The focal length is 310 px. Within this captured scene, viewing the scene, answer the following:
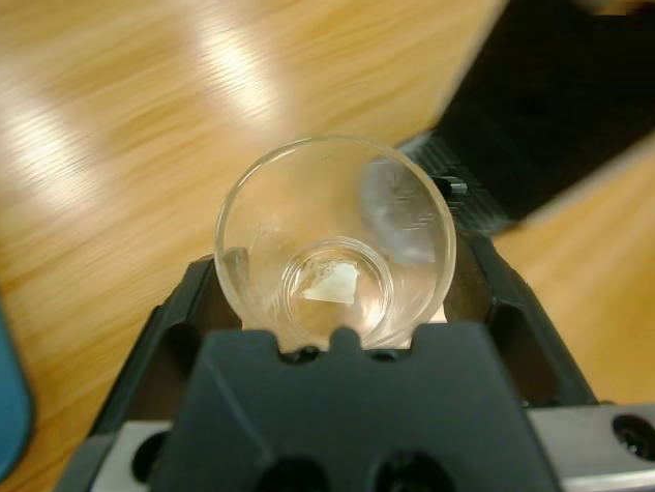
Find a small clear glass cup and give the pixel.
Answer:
(334, 241)

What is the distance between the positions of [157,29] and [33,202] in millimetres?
165

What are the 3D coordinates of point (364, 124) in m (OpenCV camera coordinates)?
(0.028, -0.092, 0.239)

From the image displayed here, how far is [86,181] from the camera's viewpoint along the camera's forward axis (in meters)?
0.203

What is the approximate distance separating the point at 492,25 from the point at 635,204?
20.2 cm

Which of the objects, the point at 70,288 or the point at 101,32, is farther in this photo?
the point at 101,32

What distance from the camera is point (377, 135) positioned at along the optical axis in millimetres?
237

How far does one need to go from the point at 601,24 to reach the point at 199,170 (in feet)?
0.705

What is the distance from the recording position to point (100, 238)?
0.191 meters

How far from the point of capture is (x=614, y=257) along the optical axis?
21.5 cm

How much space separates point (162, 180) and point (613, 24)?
236mm

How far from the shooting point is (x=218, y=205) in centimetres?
20.5

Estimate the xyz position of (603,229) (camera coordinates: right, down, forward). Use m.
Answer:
(0.206, -0.013, 0.223)

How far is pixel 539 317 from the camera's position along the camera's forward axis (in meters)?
0.073

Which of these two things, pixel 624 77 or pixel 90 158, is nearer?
pixel 624 77

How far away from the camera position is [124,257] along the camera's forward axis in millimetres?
187

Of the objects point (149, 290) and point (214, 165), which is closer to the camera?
point (149, 290)

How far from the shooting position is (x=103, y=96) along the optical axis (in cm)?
22.8
